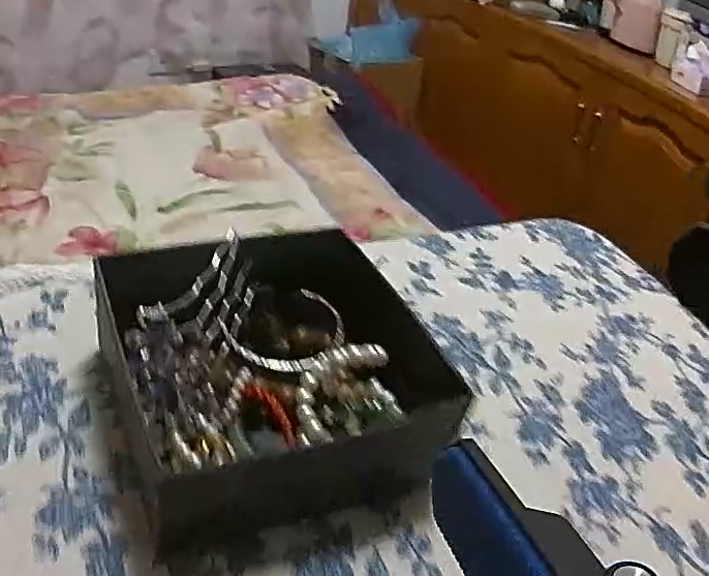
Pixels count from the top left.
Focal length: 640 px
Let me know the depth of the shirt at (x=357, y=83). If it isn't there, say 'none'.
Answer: none
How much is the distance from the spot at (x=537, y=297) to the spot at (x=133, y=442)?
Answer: Approximately 0.290 m.
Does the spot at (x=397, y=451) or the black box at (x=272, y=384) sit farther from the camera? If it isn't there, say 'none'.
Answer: I'd go with the black box at (x=272, y=384).
